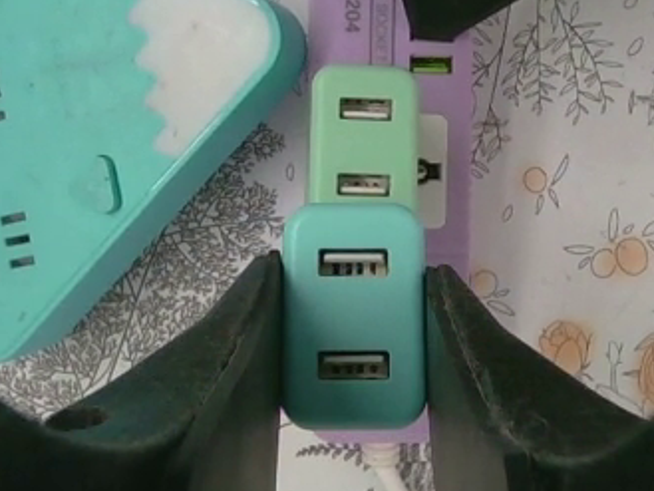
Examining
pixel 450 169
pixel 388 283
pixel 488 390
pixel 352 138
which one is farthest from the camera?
pixel 450 169

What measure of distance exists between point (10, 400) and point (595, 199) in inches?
8.07

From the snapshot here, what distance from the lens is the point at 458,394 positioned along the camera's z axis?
3.36 inches

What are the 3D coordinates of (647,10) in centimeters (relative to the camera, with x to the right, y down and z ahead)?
(11.0, -8.0, 25.6)

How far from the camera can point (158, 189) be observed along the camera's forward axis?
0.217 meters

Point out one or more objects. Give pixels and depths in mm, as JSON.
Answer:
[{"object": "teal square plug", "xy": [352, 338], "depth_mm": 138}]

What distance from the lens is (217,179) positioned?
0.260 metres

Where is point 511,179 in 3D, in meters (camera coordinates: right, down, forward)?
(0.062, -0.022, 0.260)

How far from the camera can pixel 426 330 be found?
5.27 inches

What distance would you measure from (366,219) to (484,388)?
0.184ft

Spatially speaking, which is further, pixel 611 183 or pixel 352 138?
pixel 611 183

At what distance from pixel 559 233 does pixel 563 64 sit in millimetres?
57

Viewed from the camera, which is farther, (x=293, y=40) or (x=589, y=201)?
(x=589, y=201)

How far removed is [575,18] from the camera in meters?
0.256

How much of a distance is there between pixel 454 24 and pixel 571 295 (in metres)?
0.106

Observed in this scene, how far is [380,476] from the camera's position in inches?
10.44

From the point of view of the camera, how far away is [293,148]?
25.9 centimetres

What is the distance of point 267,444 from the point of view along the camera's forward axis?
10.5 centimetres
